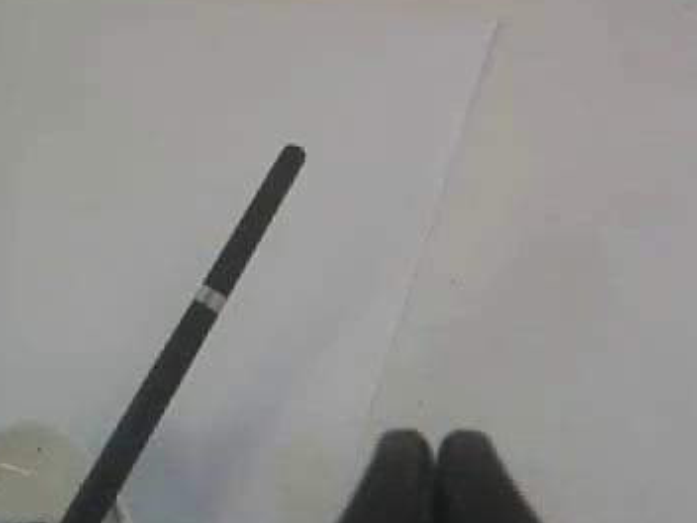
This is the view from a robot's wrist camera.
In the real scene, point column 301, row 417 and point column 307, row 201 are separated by 8.5 cm, point to point.
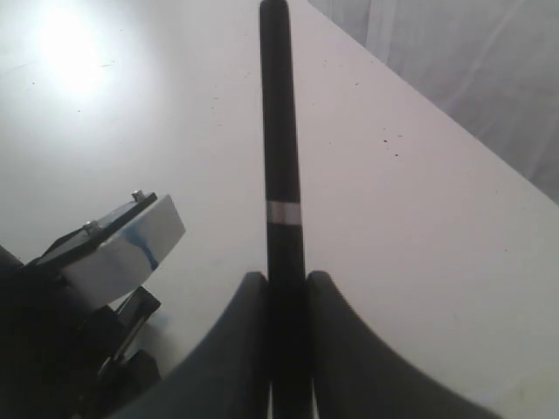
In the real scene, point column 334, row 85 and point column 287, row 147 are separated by 37.7 cm, point to point.
